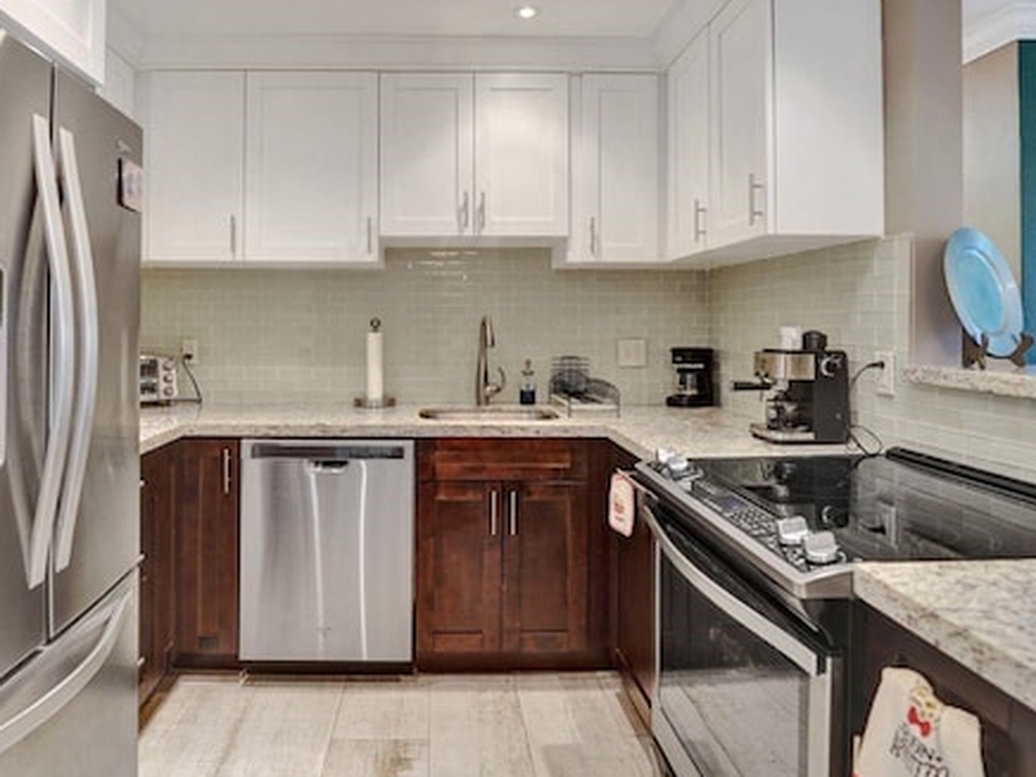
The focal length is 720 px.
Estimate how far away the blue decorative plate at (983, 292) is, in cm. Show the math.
Edge pixels: (957, 228), (1009, 357)
Actual span: about 34.4 cm
Span in the image = sqrt((1009 - 957)^2 + (357 - 228)^2) = 139 px
Depth = focal length * actual span / span in the image = 720 * 34.4 / 139 = 178.2 cm
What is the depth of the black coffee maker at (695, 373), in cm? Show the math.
Edge pixels: (692, 346), (692, 408)
Actual span: about 26.6 cm
Span in the image = 408 - 346 = 62 px
Depth = focal length * actual span / span in the image = 720 * 26.6 / 62 = 308.9 cm
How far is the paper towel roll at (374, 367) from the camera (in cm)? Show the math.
Edge pixels: (375, 317), (374, 407)
Actual span: about 38.1 cm
Span in the image = sqrt((375 - 374)^2 + (407 - 317)^2) = 90 px
Depth = focal length * actual span / span in the image = 720 * 38.1 / 90 = 304.8 cm
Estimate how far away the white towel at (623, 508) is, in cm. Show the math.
Edge pixels: (622, 471), (621, 536)
Actual span: about 18.5 cm
Span in the image = sqrt((622 - 621)^2 + (536 - 471)^2) = 65 px
Depth = focal length * actual span / span in the image = 720 * 18.5 / 65 = 204.9 cm
